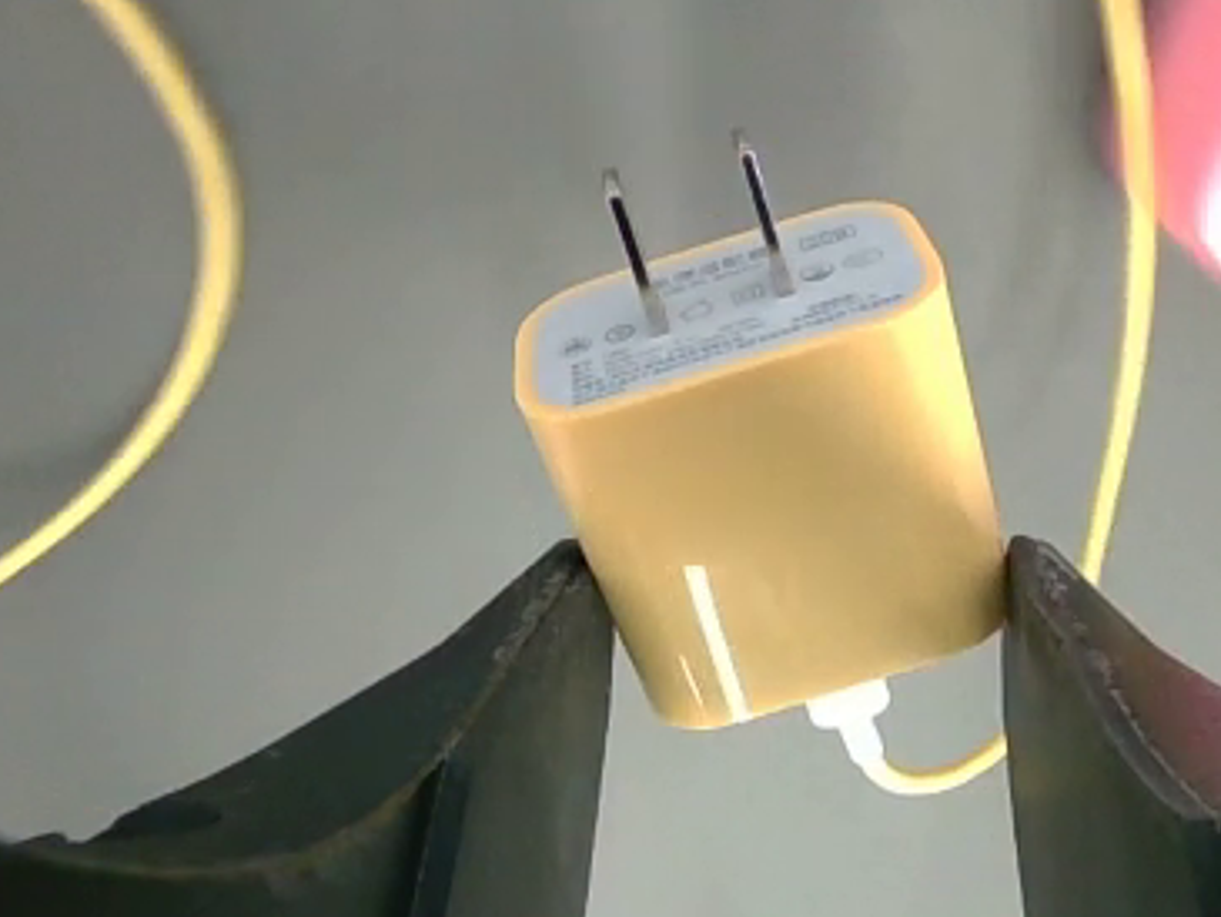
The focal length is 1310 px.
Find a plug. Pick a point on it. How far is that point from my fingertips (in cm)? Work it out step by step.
Where the fingertips would meet: at (804, 575), depth ~ 14.9 cm
Plug: at (747, 406), depth ~ 11.9 cm
Forward = object depth - fingertip depth = 11.9 - 14.9 = -3.0 cm
Right of the fingertips ~ -0.5 cm
Down from the fingertips ~ -1.9 cm
Distance = sqrt(forward**2 + right**2 + down**2) = sqrt((-3.0)**2 + (-0.5)**2 + (-1.9)**2) = 3.6 cm
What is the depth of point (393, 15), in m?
0.180
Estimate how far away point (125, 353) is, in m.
0.192
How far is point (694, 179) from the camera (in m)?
0.200
